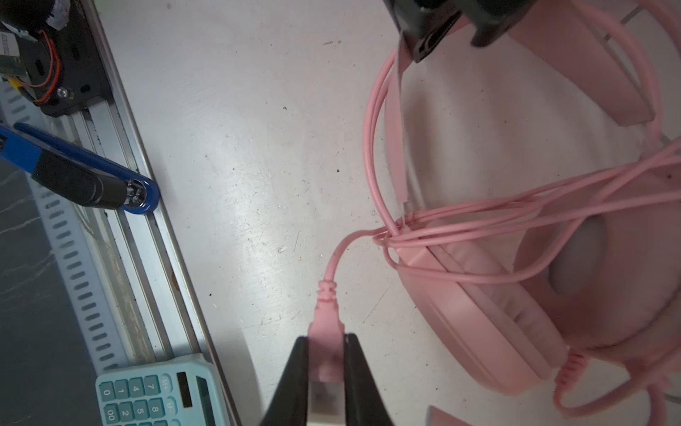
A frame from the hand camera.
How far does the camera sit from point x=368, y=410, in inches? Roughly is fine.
2 in.
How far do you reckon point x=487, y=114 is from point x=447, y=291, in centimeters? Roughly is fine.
19 cm.
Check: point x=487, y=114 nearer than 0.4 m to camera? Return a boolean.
True
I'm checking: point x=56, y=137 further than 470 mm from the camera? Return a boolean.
False
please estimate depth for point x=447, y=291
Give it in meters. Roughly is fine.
0.13 m.
